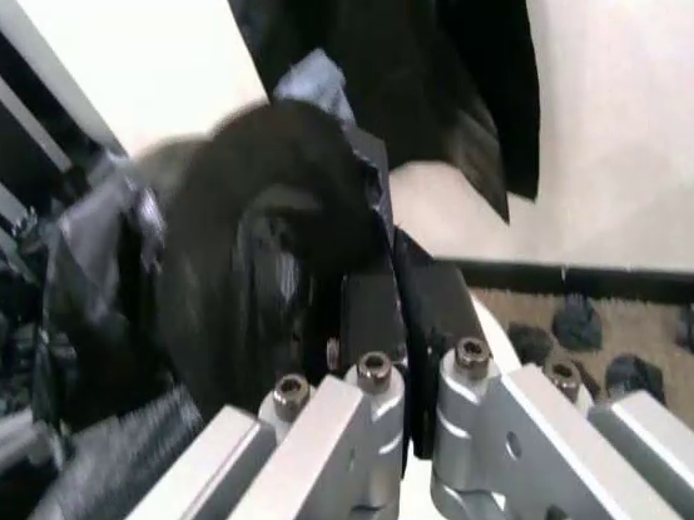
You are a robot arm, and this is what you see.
Tell me how far into the scene pixel (x=82, y=156) sits, measured from the camera. Give it in m. No need to be exact.
1.12

Camera-wise, pixel (x=34, y=83) or pixel (x=642, y=321), which is closer?
pixel (x=642, y=321)

How far away does pixel (x=5, y=78) sit from the point where this was shot in m? No need to be exact.
0.97

If I'm looking through this camera, how far away is pixel (x=638, y=351) in m? No need to be exact.
0.55

Is pixel (x=526, y=64) nearer to the point the photo was taken from than pixel (x=479, y=211)? Yes or no?
Yes.

what is distance between pixel (x=82, y=156) and pixel (x=5, y=78)
Give it in m. No need to be exact.
0.21

